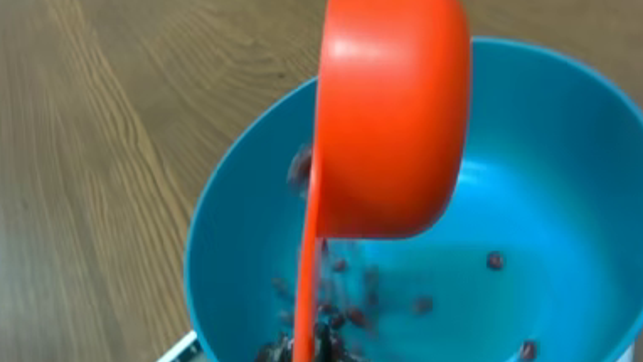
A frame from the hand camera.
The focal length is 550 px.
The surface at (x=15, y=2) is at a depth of 0.797 meters.
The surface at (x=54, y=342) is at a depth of 0.342 meters.
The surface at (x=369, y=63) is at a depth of 0.099 meters.
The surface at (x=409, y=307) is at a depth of 0.232 meters.
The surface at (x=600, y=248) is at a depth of 0.208 meters.
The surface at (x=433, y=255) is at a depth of 0.244 meters.
